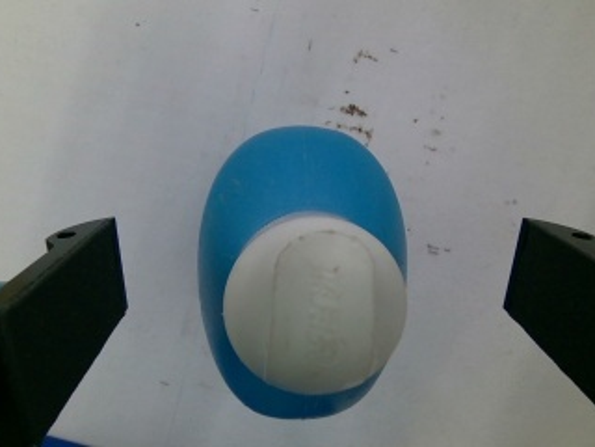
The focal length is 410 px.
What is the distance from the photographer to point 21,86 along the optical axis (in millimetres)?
237

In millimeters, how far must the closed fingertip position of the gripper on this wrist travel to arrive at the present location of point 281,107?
156

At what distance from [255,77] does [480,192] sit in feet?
0.521

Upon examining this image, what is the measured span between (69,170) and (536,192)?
0.295 meters

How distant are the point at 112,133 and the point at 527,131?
0.258m

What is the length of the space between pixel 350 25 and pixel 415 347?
0.687 feet

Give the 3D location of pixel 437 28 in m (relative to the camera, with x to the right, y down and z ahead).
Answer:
(0.085, -0.118, 0.248)

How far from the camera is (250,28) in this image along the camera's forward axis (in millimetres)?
241

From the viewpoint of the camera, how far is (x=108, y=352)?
25.9 cm

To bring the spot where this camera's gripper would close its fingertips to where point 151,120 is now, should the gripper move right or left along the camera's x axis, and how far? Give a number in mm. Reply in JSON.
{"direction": "left", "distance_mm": 94}

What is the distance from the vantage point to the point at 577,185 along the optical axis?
265 millimetres

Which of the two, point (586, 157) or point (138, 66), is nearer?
point (138, 66)

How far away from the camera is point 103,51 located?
237 mm

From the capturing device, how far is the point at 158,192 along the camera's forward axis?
0.249 m

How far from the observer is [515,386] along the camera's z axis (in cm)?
28.1

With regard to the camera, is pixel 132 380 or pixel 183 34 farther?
pixel 132 380

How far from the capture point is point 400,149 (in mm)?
255

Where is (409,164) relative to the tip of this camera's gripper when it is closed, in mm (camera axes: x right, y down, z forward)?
(66, -44, 143)

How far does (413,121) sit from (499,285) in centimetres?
12.1

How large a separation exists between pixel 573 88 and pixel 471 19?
7.8 centimetres

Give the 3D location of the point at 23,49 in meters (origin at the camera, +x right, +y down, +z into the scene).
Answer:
(-0.166, -0.105, 0.234)

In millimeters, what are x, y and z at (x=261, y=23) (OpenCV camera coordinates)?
(-22, -120, 241)

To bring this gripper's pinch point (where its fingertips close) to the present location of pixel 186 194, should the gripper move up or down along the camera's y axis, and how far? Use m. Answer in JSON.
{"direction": "up", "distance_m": 0.026}

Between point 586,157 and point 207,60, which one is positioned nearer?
point 207,60

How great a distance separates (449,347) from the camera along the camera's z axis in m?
0.274
